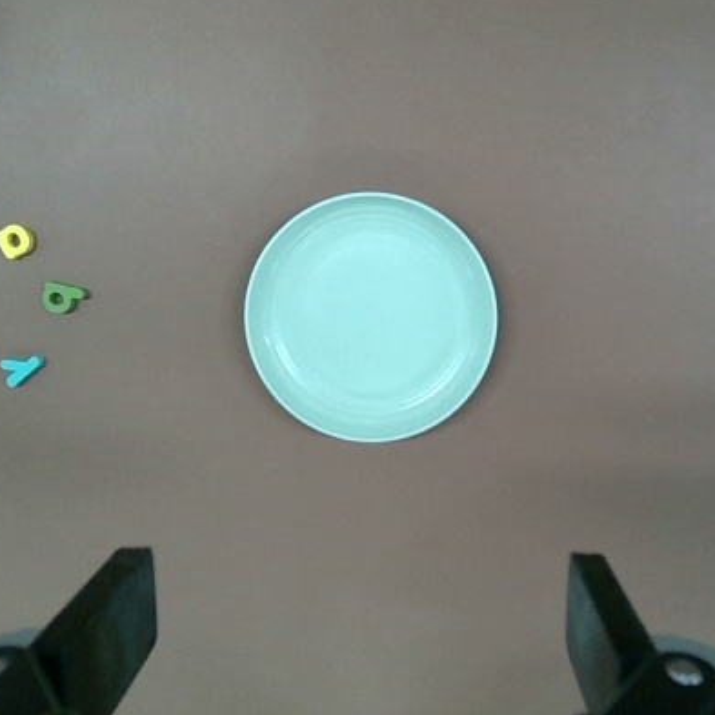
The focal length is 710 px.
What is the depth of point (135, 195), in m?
0.569
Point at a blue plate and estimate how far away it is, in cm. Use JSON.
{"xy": [370, 310], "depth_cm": 57.4}
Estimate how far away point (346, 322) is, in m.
0.575
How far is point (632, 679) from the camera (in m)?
0.106
